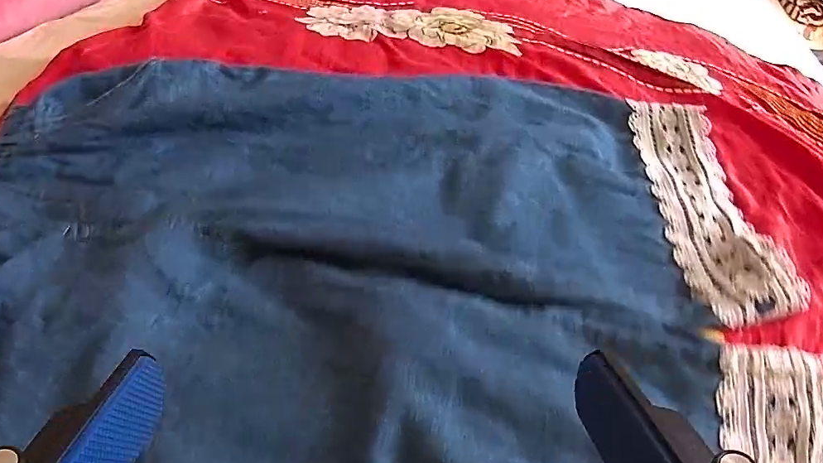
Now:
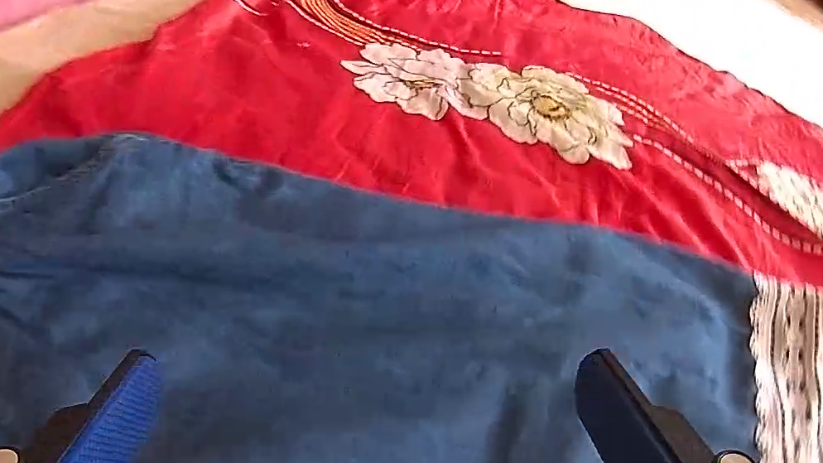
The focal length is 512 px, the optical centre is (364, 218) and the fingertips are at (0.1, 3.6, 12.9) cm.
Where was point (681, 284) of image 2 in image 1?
[567, 108]
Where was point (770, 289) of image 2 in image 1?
[642, 108]
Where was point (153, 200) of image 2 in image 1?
[182, 92]
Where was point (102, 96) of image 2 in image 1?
[116, 54]
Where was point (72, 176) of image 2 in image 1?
[115, 90]
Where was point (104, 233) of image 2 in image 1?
[151, 113]
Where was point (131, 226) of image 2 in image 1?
[170, 106]
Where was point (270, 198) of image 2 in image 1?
[263, 83]
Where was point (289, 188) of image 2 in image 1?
[276, 75]
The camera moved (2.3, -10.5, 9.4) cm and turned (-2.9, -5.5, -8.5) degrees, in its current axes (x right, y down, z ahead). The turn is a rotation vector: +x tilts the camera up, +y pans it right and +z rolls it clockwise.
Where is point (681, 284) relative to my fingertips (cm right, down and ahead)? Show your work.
Same point in image 1: (567, 108)
Lens distortion: too large to triangulate
Depth ≈ 22.5 cm
Right of the camera ≈ 16.3 cm
Down from the camera ≈ 3.4 cm
From the fingertips = (right, down, depth) - fingertips = (16.3, 3.4, 22.5) - (0.1, 3.6, 12.9) = (16.2, -0.2, 9.6) cm
Between the fingers? no
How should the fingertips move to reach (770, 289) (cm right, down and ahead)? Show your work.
Same point in image 1: (642, 108)
Lens distortion: too large to triangulate
Depth ≈ 21.9 cm
Right of the camera ≈ 22.9 cm
Down from the camera ≈ 4.0 cm
From the fingertips = (right, down, depth) - fingertips = (22.9, 4.0, 21.9) - (0.1, 3.6, 12.9) = (22.8, 0.4, 9.0) cm
Between the fingers? no
